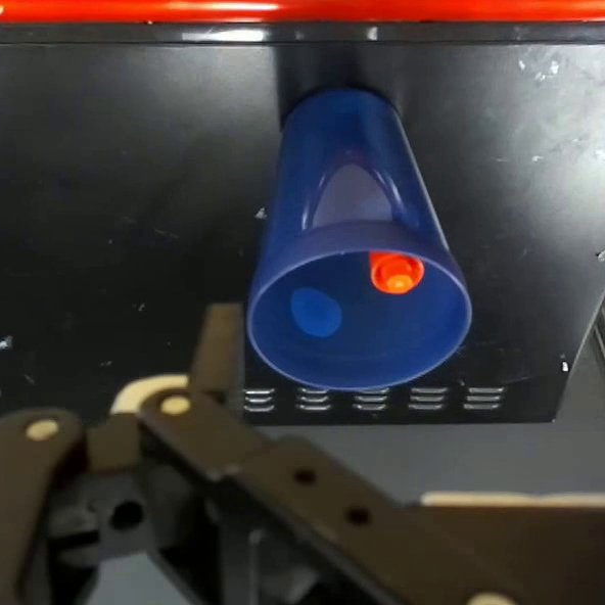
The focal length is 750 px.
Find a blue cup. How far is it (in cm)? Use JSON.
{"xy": [358, 301], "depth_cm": 33.5}
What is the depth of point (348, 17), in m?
0.326
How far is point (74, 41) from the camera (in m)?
0.331
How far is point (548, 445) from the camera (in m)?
0.696
